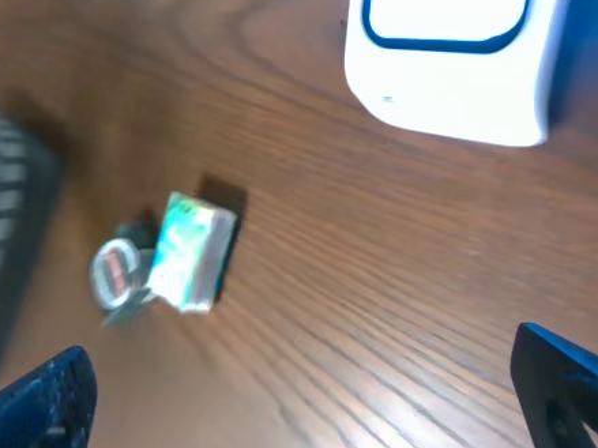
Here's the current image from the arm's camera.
1. The green packet — depth?
30.4 centimetres from the camera.
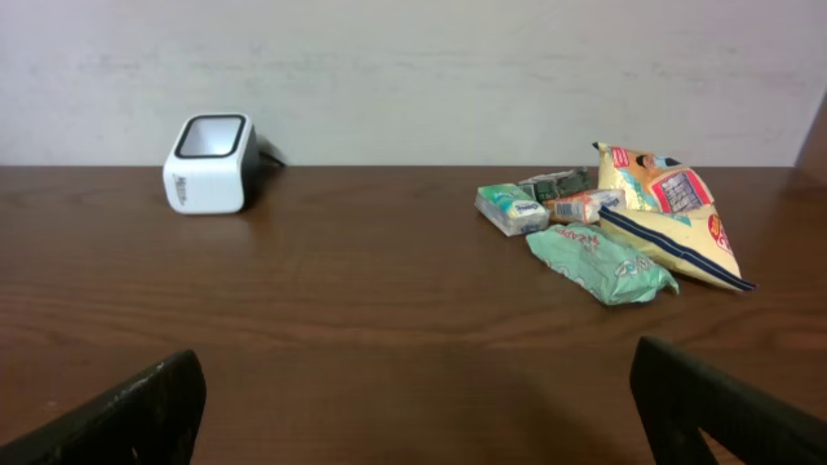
2. The yellow snack bag at (681, 239) — depth?
35.2 centimetres from the camera.
